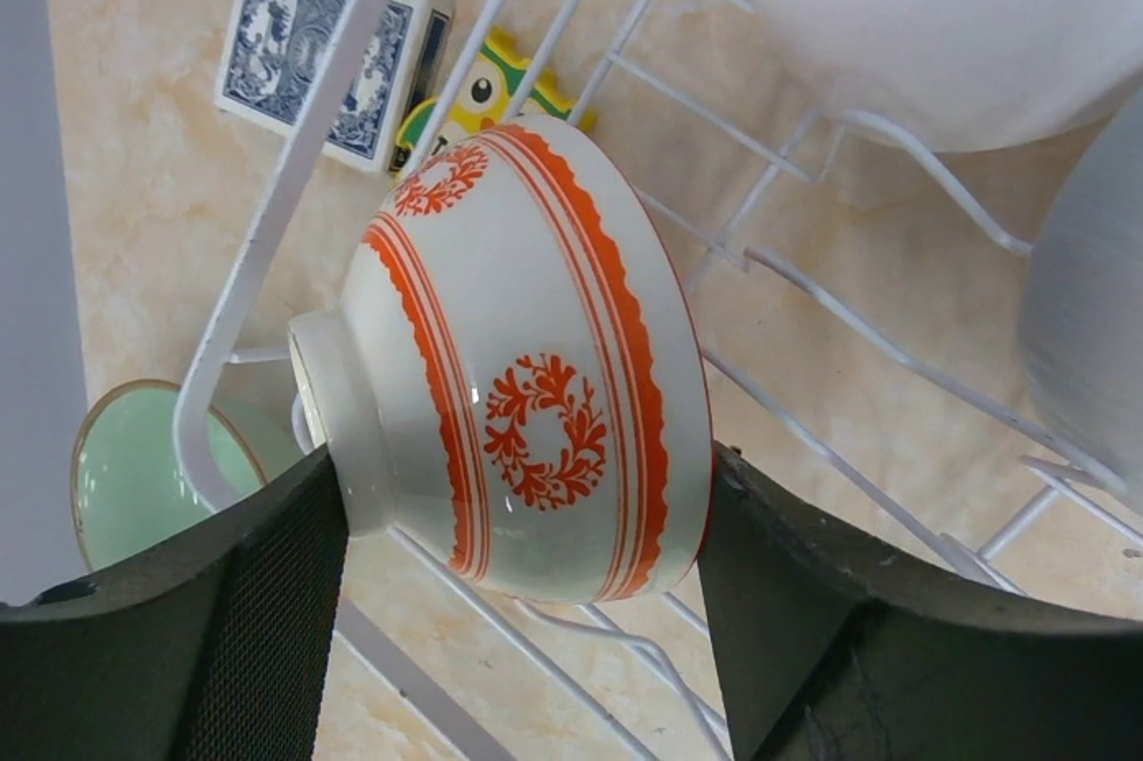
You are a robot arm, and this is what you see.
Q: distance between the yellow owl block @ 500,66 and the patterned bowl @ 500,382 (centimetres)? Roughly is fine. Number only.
16
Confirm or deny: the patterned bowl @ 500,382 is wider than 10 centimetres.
No.
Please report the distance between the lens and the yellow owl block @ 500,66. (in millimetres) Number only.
239
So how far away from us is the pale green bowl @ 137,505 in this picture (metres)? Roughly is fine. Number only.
0.30
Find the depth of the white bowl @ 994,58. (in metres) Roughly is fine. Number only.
0.13
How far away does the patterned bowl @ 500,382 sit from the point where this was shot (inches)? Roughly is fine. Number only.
5
